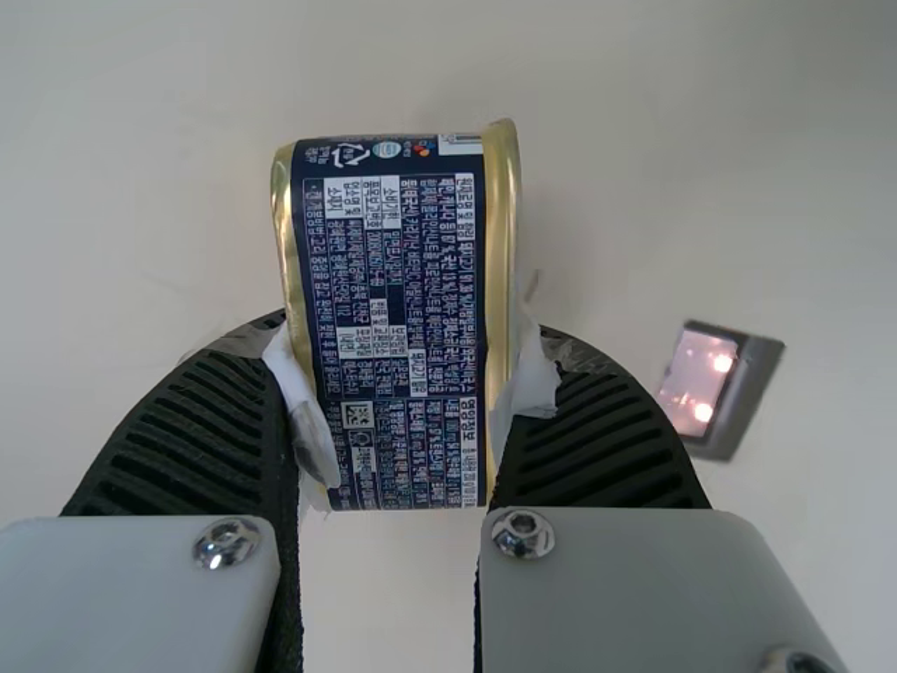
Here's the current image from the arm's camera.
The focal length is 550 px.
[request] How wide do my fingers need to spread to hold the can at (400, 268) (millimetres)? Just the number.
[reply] 43
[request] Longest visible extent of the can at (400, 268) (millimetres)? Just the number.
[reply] 77
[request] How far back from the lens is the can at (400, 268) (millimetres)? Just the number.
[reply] 100
